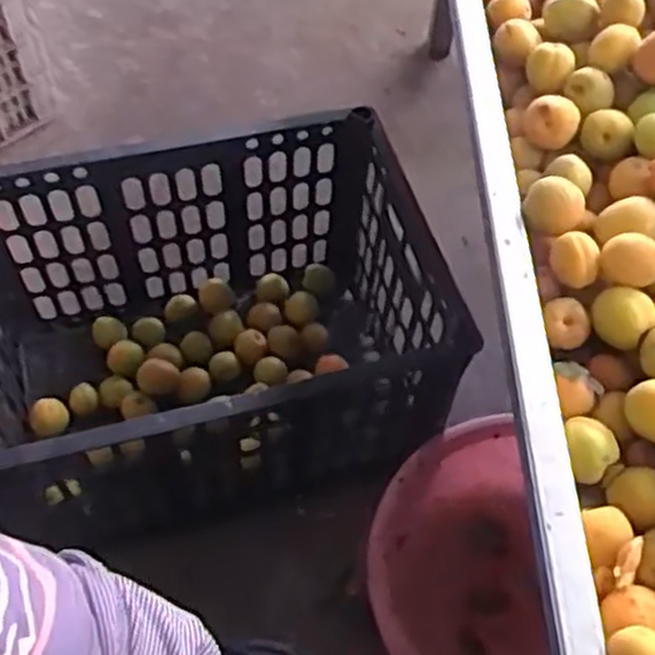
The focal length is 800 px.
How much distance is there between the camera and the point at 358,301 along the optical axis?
1.063m

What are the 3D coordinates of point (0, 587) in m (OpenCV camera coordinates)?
(-0.114, 0.091, 0.285)

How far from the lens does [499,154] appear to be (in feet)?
2.134

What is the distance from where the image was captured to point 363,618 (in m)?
0.839

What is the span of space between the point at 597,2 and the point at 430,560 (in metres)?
0.586

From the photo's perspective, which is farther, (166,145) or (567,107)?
(166,145)

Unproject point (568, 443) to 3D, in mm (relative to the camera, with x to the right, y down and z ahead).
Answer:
(161, 78, 533)

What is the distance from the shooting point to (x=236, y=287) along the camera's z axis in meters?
1.073

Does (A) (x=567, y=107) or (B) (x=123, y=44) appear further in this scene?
(B) (x=123, y=44)

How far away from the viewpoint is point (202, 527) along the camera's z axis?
89.2 centimetres

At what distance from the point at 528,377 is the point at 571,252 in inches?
4.25

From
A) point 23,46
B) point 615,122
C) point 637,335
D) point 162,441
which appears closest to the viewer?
point 637,335

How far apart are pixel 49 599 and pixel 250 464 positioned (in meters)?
0.574

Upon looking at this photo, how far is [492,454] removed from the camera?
0.950m

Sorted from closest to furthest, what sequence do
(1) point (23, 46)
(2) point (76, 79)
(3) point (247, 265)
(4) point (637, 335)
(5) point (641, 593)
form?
(5) point (641, 593) < (4) point (637, 335) < (3) point (247, 265) < (1) point (23, 46) < (2) point (76, 79)

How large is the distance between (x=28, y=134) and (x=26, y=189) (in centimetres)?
45.1

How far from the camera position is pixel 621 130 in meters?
0.641

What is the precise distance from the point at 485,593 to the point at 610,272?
1.493ft

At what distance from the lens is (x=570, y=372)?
55.0cm

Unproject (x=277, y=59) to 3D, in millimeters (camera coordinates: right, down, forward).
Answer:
(-87, -466, 1386)

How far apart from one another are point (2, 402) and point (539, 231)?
588mm

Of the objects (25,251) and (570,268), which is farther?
(25,251)

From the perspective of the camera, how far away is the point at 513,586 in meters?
0.888
